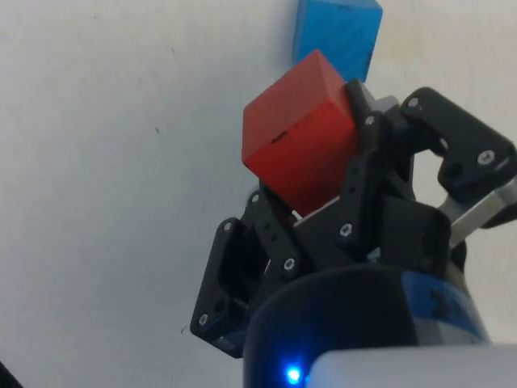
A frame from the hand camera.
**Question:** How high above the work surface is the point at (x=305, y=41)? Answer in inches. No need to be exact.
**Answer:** 2 in

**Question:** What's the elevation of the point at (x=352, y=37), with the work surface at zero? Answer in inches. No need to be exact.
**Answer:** 2 in

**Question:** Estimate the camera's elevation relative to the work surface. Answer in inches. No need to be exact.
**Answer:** 15 in

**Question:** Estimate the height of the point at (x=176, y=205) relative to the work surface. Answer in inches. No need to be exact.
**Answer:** 0 in

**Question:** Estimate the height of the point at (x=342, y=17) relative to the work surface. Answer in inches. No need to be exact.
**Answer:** 2 in

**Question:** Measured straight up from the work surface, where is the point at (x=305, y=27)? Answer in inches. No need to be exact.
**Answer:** 2 in

